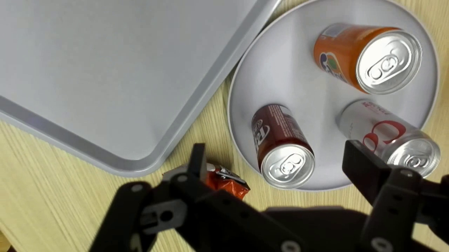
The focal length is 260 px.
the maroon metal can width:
54 millimetres
